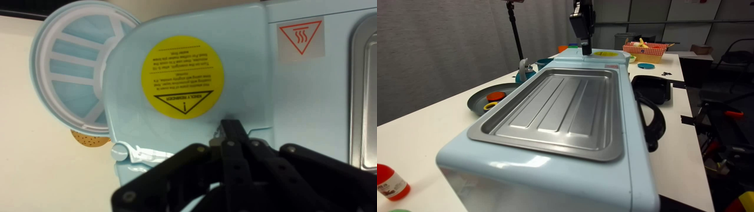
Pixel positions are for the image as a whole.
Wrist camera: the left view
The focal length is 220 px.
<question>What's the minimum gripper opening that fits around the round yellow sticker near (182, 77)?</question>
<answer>6.4 cm</answer>
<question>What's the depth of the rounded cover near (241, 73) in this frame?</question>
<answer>16.6 cm</answer>
